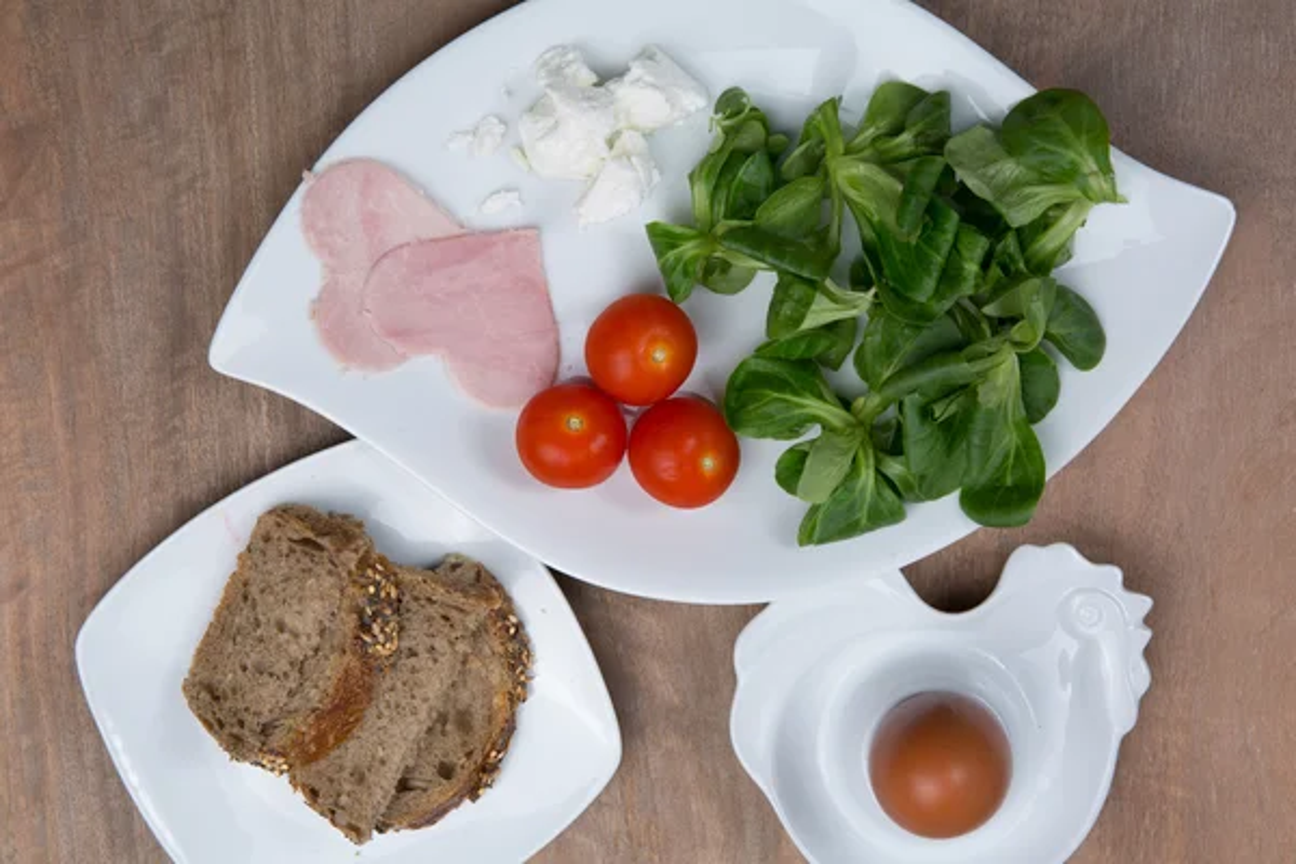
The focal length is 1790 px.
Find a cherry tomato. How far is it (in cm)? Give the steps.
Pixel: (640, 348)
Edge pixels: (599, 385), (683, 312)
Span in pixels = sqrt((683 - 599)^2 + (385 - 312)^2) = 111 px
True span: about 3.3 cm
Depth = focal length * true span / span in pixels = 1790 * 3.3 / 111 = 53.2 cm
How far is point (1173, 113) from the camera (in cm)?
55.6
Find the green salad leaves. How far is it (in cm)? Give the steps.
Pixel: (903, 294)
Edge pixels: (891, 83), (903, 515)
Span in pixels = sqrt((903 - 891)^2 + (515 - 83)^2) = 432 px
True span: about 12.7 cm
Depth = focal length * true span / span in pixels = 1790 * 12.7 / 432 = 52.6 cm
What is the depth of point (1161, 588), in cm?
57.4
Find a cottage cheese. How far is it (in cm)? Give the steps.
Pixel: (603, 126)
Edge pixels: (541, 176), (679, 68)
Span in pixels = sqrt((679 - 541)^2 + (176 - 68)^2) = 175 px
True span: about 5.3 cm
Depth = focal length * true span / span in pixels = 1790 * 5.3 / 175 = 54.2 cm
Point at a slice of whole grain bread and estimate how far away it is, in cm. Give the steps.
Pixel: (428, 709)
Edge pixels: (355, 841), (495, 582)
Span in pixels = sqrt((495 - 355)^2 + (841 - 582)^2) = 294 px
True span: about 9.4 cm
Depth = focal length * true span / span in pixels = 1790 * 9.4 / 294 = 57.2 cm
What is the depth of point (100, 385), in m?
0.584
